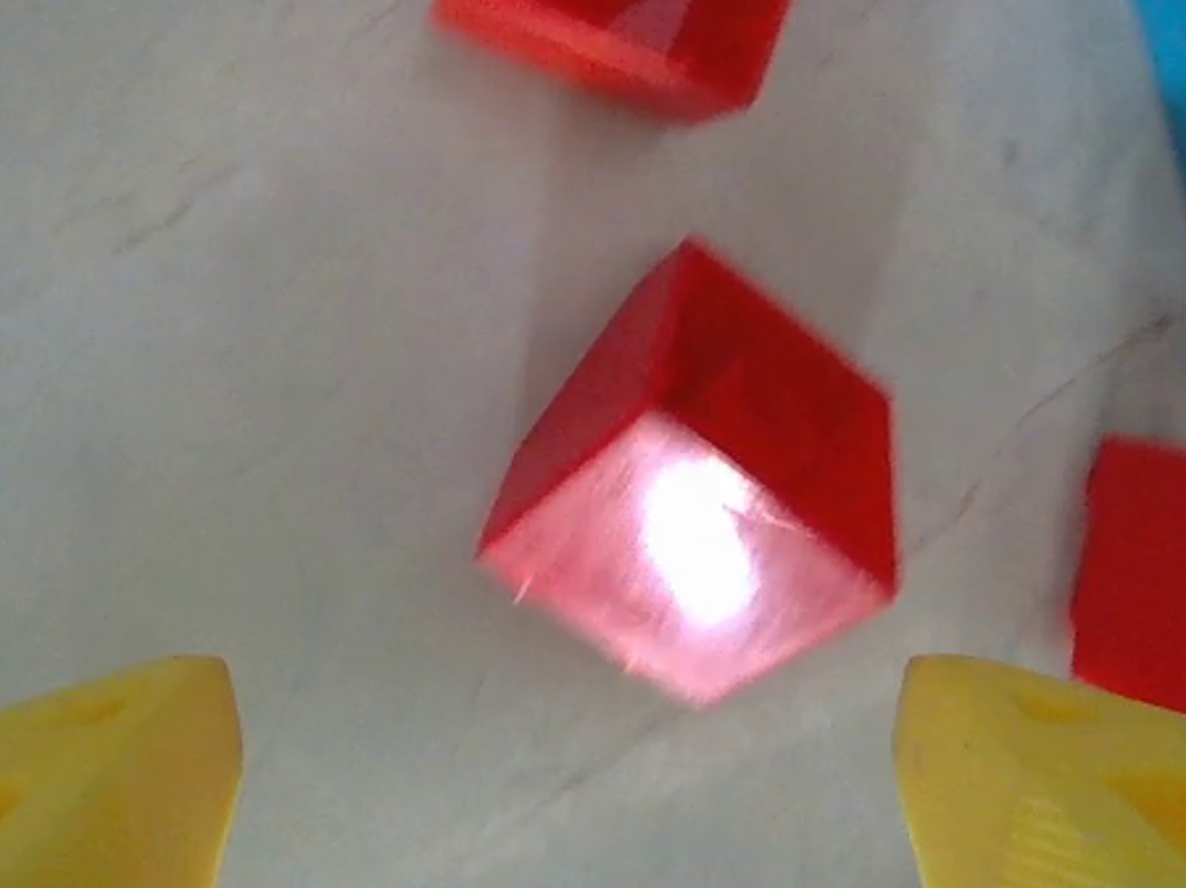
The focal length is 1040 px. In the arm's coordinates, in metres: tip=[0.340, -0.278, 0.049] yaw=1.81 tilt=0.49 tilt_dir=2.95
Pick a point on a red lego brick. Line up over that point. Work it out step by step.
Red lego brick: at (694, 512)
Spot straight below the gripper: (512, 618)
Gap right in the picture ≈ 0.012 m
Gap up in the picture ≈ 0.017 m
Picture right, in the arm's axes = (cos(yaw), sin(yaw)) = (cos(1.81), sin(1.81)) = (-0.237, 0.972)
Picture up, in the arm's axes = (-sin(yaw), cos(yaw)) = (-0.972, -0.237)
Move = gap right × picture right + gap up × picture up = 0.012 × (-0.237, 0.972) + 0.017 × (-0.972, -0.237) = (-0.019, 0.008) m
New position = tip + move = (0.340, -0.278) + (-0.019, 0.008) = (0.321, -0.270) m
Length of the move = √((-0.019)² + 0.008²) = 0.021 m
Lined up before moving (within 0.02 m)? 0.021 ≥ 0.02, so no
